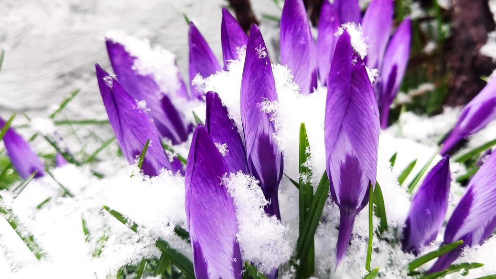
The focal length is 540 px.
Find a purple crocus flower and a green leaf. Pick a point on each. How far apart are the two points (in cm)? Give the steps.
Purple crocus flower: at (350, 137), depth ~ 11.3 cm
Green leaf: at (314, 216), depth ~ 13.1 cm
Gap across the image ~ 2.2 cm
Depth gap = 13.1 - 11.3 = 1.8 cm
Total distance = sqrt(gap across the image**2 + depth gap**2) = sqrt(2.2**2 + 1.8**2) = 2.8 cm
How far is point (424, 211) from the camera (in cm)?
13.4
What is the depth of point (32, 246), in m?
0.130
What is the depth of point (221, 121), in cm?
12.0
